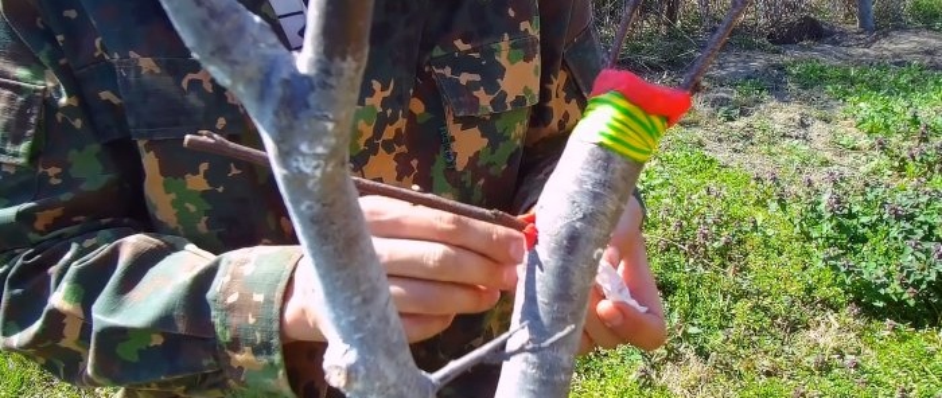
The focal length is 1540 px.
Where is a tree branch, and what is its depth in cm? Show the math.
Location: (361, 183)
Edge pixels: (186, 137), (525, 226)
Size in pixels = √((525 - 186)² + (226 - 137)²) = 350 px
Real size ≈ 19.9 cm
Depth = focal length · real size / size in pixels = 1540 · 19.9 / 350 = 87.6 cm
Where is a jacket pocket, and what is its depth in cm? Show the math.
Location: (486, 117)
Edge pixels: (473, 202), (497, 42)
Size in pixels = √((497 - 473)² + (202 - 42)²) = 162 px
Real size ≈ 14.2 cm
Depth = focal length · real size / size in pixels = 1540 · 14.2 / 162 = 135.0 cm
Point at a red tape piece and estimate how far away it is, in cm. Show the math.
Location: (643, 94)
Edge pixels: (596, 77), (688, 109)
Size in pixels = √((688 - 596)² + (109 - 77)²) = 97 px
Real size ≈ 5.7 cm
Depth = focal length · real size / size in pixels = 1540 · 5.7 / 97 = 90.5 cm
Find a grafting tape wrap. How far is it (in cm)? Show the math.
Location: (630, 114)
Edge pixels: (579, 123), (689, 105)
Size in pixels = √((689 - 579)² + (123 - 105)²) = 111 px
Real size ≈ 6.6 cm
Depth = focal length · real size / size in pixels = 1540 · 6.6 / 111 = 91.6 cm
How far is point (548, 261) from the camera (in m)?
0.915
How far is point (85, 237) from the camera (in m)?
1.181
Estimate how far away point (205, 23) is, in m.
0.719
